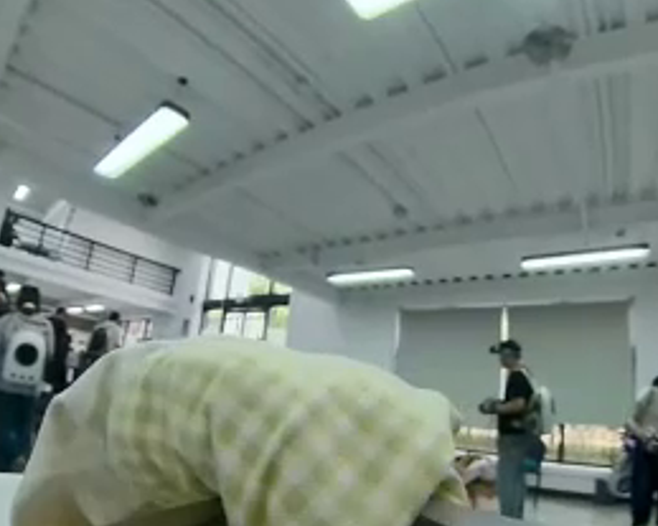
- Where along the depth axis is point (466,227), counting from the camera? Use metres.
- Roughly 3.727 metres.
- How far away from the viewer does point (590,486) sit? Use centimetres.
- Roughly 372.3 centimetres.
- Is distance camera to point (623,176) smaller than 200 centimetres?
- No.
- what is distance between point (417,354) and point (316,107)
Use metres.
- Roughly 3.982 metres.
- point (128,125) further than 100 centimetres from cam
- Yes.
